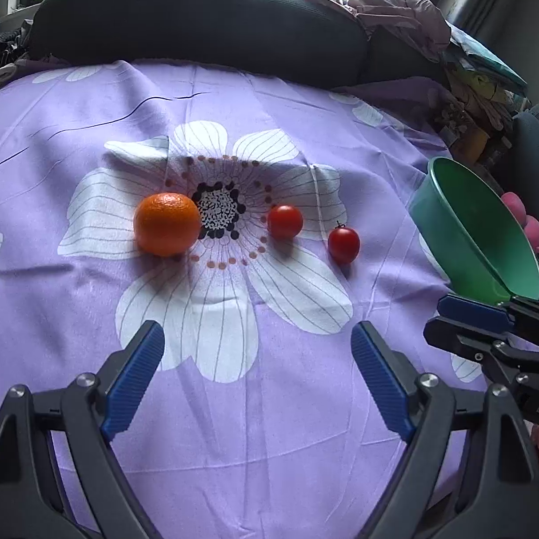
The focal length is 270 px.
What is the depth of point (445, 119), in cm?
50.4
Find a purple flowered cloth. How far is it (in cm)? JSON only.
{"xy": [258, 431], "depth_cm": 12.2}
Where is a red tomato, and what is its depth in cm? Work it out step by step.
Location: (285, 221)
Opposite edges: (267, 222), (302, 222)
Apparent size = 302 - 267 = 35 px
Actual size ≈ 2.8 cm
Depth = focal length · actual size / apparent size = 270 · 2.8 / 35 = 21.6 cm
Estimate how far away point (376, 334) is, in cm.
9.9
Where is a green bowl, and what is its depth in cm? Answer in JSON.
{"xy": [490, 243], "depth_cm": 28.4}
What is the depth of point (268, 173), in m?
0.227
